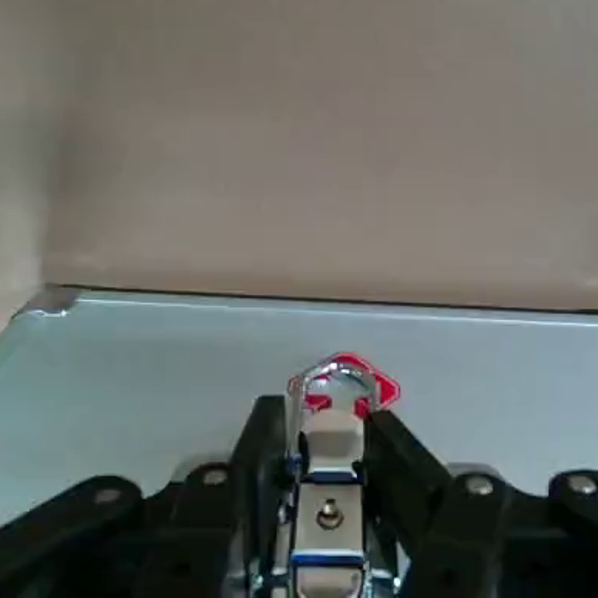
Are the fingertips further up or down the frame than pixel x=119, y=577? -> up
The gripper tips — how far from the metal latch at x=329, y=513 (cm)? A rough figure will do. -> 2 centimetres
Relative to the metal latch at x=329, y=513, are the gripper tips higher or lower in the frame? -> higher
